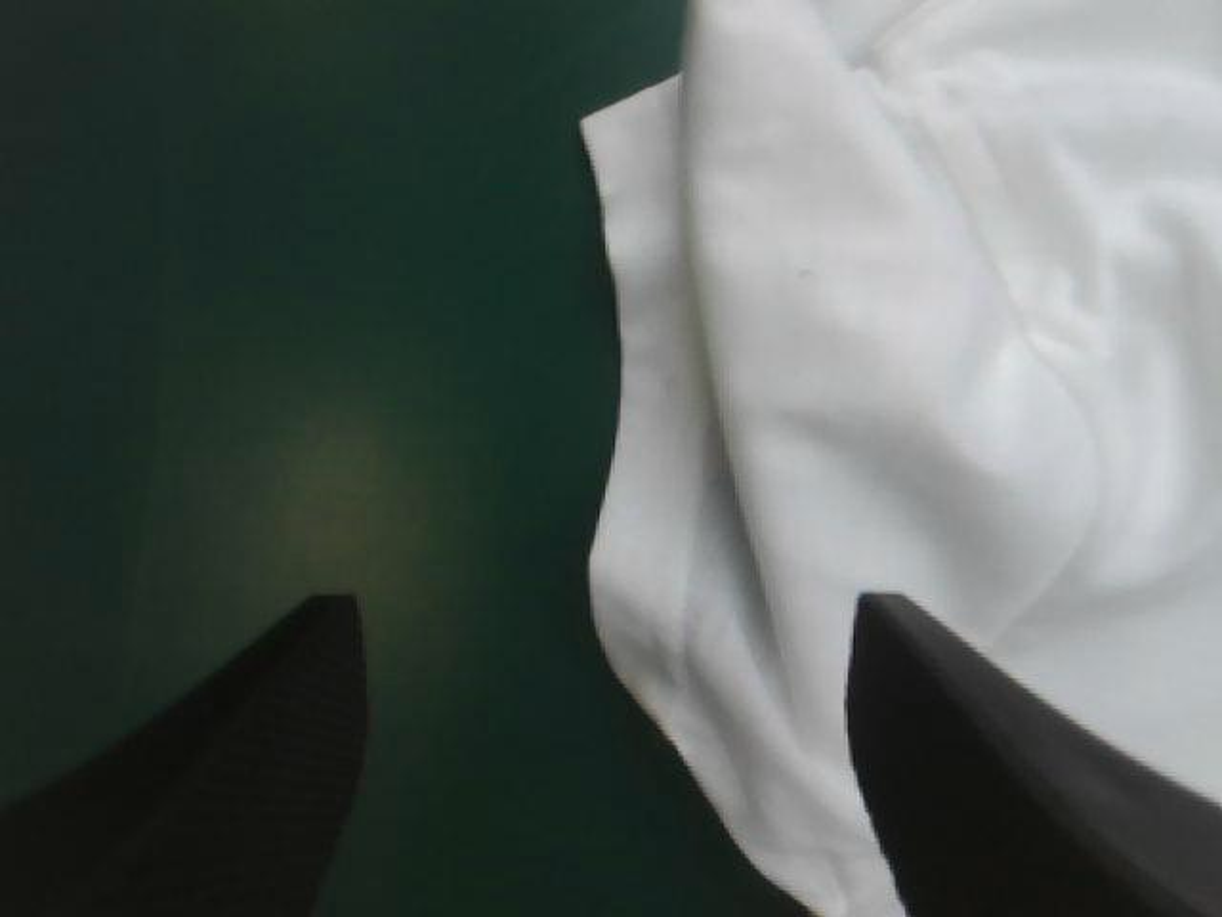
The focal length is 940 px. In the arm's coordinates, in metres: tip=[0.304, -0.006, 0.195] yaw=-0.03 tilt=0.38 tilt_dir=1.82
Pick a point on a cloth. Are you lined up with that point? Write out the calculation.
Cloth: at (974, 151)
Going straight down, the gripper lands at: (658, 541)
Error right in the picture ~ 0.076 m
Error up in the picture ~ 0.089 m
Picture right, in the arm's axes = (cos(yaw), sin(yaw)) = (cos(-0.03), sin(-0.03)) = (1.000, -0.030)
Picture up, in the arm's axes = (-sin(yaw), cos(yaw)) = (0.030, 1.000)
Move = error right * picture right + error up * picture up = 0.076 * (1.000, -0.030) + 0.089 * (0.030, 1.000) = (0.079, 0.087) m
Target = tip + move = (0.304, -0.006) + (0.079, 0.087) = (0.383, 0.081) m
Distance to move = sqrt(0.079**2 + 0.087**2) = 0.118 m
Lined up (within 0.02 m)? 0.118 >= 0.02, so no
